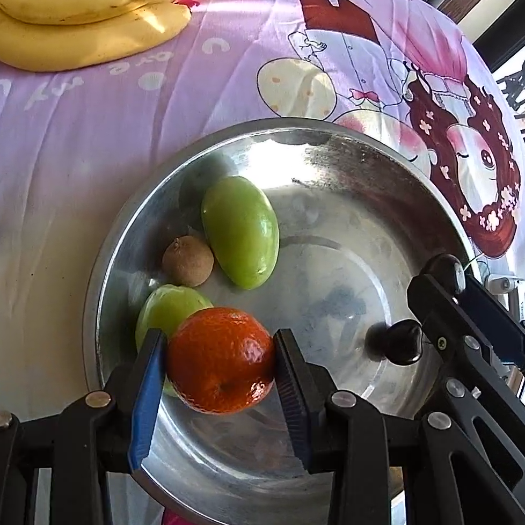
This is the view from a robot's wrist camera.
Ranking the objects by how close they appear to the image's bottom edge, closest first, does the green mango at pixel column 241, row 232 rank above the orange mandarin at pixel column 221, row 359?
no

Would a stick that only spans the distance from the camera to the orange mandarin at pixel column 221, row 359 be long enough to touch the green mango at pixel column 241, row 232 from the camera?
no

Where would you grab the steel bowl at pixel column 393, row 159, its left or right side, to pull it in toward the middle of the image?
left

